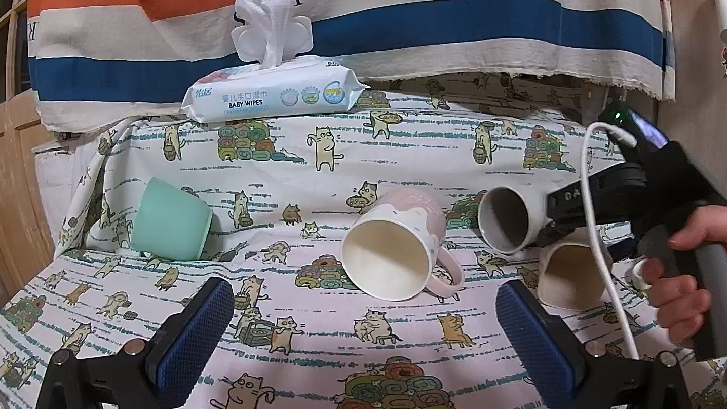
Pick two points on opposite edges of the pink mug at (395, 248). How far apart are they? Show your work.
Real size: about 9.3 cm
Opposite edges: (379, 199), (412, 296)
Apparent size = sqrt((412 - 379)^2 + (296 - 199)^2) = 102 px
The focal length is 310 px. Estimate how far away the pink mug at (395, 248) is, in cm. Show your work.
Distance = focal length * real size / apparent size = 310 * 9.3 / 102 = 28.3 cm
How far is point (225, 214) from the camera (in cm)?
37.3
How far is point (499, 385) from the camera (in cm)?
17.0
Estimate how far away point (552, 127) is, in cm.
38.0
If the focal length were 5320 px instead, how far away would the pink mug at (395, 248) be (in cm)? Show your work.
Distance = focal length * real size / apparent size = 5320 * 9.3 / 102 = 485.1 cm
